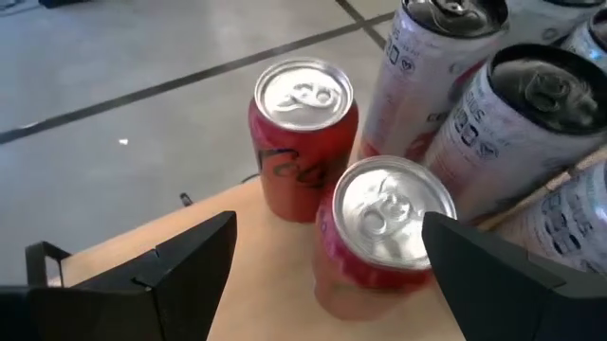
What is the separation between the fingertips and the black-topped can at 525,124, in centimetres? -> 8.9
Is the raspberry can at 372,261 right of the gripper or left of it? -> right
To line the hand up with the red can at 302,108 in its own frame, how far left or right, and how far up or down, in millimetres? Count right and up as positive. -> [-12, 32]
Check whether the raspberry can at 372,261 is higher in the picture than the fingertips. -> no
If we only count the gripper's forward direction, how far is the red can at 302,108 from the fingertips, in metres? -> 0.068
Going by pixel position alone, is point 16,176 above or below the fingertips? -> above
